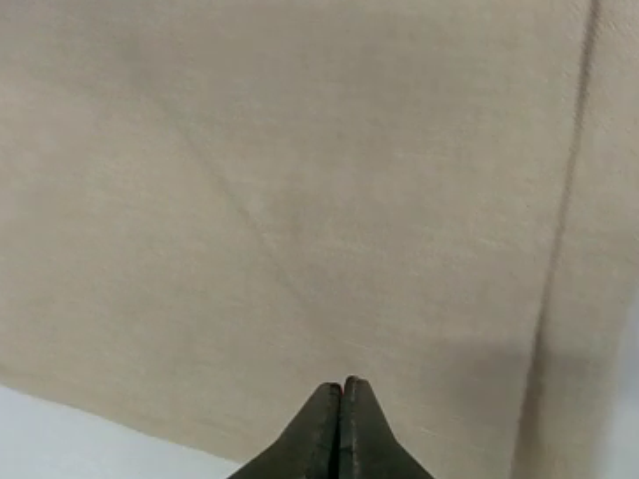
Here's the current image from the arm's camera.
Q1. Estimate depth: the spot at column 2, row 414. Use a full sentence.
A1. The distance from the camera to the spot at column 2, row 414 is 0.283 m.

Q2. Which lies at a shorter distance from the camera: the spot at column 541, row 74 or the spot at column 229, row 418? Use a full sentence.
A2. In the comparison between the spot at column 541, row 74 and the spot at column 229, row 418, the closer to the camera is the spot at column 541, row 74.

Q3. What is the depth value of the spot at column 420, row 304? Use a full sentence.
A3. The spot at column 420, row 304 sits 0.188 m from the camera.

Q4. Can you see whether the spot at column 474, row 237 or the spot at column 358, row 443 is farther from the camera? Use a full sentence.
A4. Depth comparison of the spot at column 474, row 237 and the spot at column 358, row 443: the farther is the spot at column 474, row 237.

